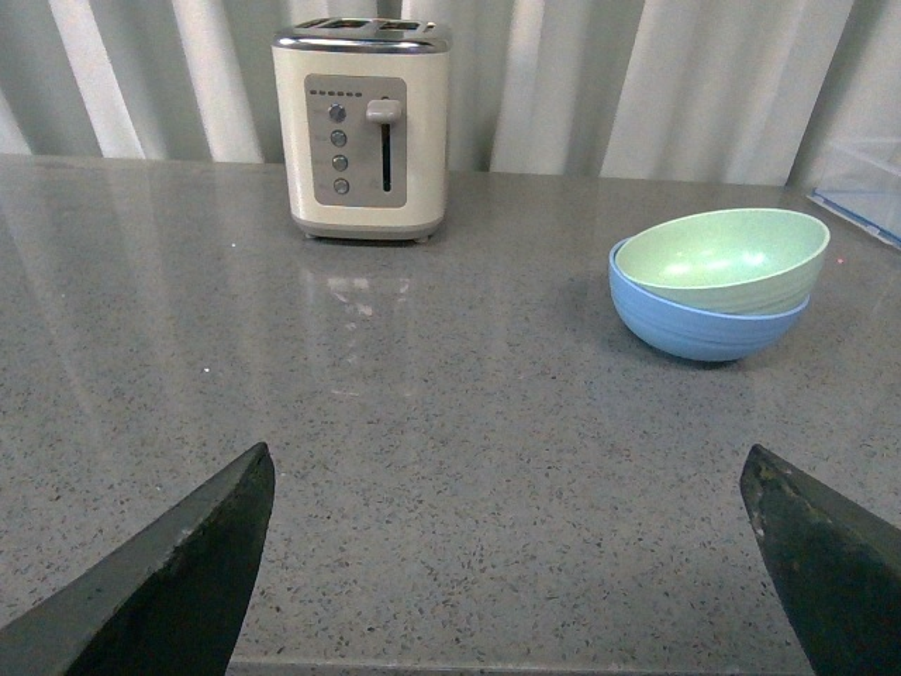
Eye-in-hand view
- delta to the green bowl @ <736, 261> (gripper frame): right: 0.215 m, then down: 0.091 m, then forward: 0.331 m
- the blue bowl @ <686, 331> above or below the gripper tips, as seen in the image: above
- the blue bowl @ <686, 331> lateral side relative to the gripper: right
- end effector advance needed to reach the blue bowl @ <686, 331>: 0.239 m
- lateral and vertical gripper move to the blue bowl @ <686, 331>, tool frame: right: 0.143 m, then down: 0.103 m
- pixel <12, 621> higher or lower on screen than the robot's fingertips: lower
